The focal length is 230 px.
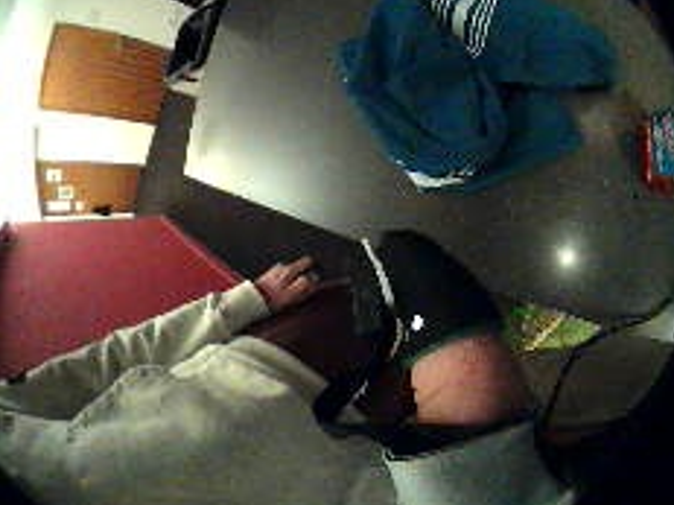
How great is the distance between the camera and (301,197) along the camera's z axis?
0.335m

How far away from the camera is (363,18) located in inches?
8.90

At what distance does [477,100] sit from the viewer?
6.31 inches

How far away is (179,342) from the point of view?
13.18 inches

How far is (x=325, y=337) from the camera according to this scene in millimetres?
414

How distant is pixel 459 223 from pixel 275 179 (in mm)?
284

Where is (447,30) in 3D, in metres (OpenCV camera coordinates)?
(0.128, -0.228, 0.153)

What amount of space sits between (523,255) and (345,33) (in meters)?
0.392

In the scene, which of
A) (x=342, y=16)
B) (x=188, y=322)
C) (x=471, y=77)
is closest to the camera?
(x=471, y=77)

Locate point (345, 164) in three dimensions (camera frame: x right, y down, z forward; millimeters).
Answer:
(13, -118, 291)

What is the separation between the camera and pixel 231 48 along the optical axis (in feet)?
1.230

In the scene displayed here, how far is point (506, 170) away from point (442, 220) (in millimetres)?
87

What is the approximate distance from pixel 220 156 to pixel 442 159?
1.471ft

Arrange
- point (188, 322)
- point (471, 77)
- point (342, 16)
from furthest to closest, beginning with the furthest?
point (188, 322) → point (342, 16) → point (471, 77)

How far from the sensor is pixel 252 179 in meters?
0.385

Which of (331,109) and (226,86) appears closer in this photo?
(331,109)

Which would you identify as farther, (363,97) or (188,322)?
(188,322)

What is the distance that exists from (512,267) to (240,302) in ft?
1.330

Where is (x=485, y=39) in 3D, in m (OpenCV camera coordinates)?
(0.164, -0.208, 0.141)

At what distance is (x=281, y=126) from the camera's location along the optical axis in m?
0.337

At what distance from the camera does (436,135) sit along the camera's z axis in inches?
7.61

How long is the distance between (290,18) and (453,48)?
1.177 ft
